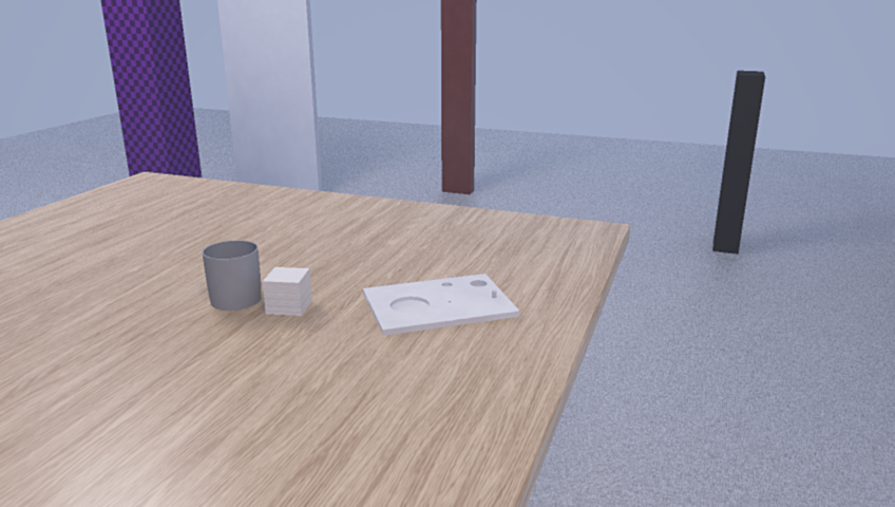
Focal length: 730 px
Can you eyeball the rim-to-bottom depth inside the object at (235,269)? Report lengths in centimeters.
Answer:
approximately 6.4 cm
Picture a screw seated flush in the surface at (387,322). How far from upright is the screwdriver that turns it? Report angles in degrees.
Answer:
approximately 1 deg
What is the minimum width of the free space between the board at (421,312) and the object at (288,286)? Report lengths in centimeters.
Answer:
approximately 6.9 cm
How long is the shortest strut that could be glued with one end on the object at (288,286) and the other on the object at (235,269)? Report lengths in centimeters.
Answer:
approximately 2.0 cm
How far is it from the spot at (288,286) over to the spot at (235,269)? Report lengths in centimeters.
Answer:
approximately 7.2 cm
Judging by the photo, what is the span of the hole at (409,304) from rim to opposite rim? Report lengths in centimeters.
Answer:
approximately 5.1 cm
